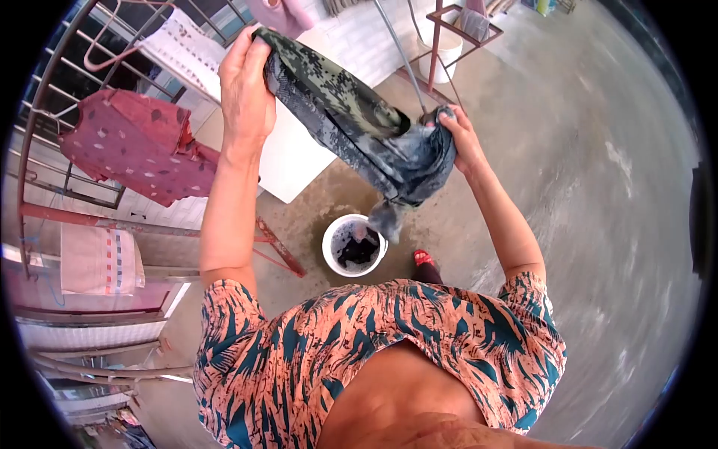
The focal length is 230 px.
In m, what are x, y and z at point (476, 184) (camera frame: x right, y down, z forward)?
(0.215, -0.064, 0.370)

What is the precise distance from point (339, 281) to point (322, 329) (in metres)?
1.158

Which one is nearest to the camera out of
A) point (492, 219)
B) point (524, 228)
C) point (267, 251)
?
point (524, 228)

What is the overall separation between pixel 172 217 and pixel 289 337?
4.226ft

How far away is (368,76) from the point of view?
4.393 feet

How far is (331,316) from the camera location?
27.2 cm

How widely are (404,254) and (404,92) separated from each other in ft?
3.618

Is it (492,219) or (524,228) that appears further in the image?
(492,219)

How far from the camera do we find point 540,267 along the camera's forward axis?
0.308m

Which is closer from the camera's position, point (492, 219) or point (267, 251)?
point (492, 219)

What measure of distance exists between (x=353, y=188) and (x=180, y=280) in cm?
152.3

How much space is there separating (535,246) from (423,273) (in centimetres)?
57.4

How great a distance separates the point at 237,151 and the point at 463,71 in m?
1.881

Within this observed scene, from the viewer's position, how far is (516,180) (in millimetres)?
1230

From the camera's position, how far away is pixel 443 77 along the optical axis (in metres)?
1.207

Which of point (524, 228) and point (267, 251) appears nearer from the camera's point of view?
point (524, 228)

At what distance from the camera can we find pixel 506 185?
123.7 cm

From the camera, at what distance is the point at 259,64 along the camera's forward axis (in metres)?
0.163

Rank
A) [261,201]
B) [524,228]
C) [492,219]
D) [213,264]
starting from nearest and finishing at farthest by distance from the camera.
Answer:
[213,264] < [524,228] < [492,219] < [261,201]

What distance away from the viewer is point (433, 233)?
4.260ft

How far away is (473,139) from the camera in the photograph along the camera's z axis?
348 mm

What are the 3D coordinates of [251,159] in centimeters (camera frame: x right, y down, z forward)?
(-11.8, -6.9, 23.6)

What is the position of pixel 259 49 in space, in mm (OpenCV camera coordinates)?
(-89, -158, 156)
